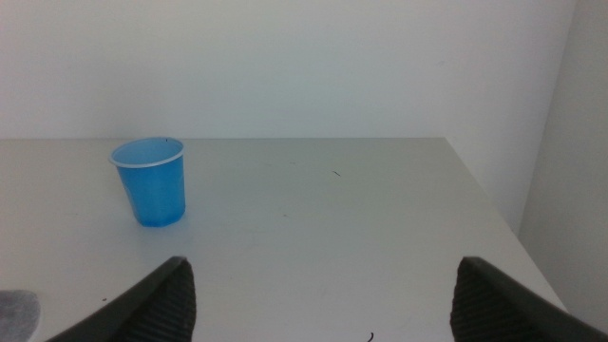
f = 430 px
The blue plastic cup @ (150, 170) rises 7.6 centimeters from the table.
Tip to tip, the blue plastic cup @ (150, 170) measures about 9.1 centimeters.
